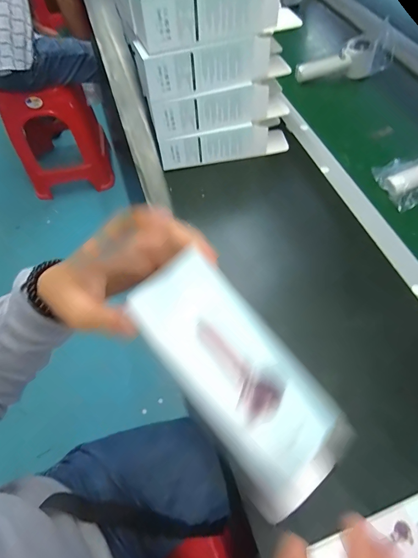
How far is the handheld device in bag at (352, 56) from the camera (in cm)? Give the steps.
Opposite edges: (298, 82), (392, 32)
True size ≈ 22.6 cm
Apparent size = √((392 - 298)² + (82 - 32)²) = 106 px
Focal length ≈ 310 px
Depth = focal length · true size / apparent size = 310 · 22.6 / 106 = 66.1 cm
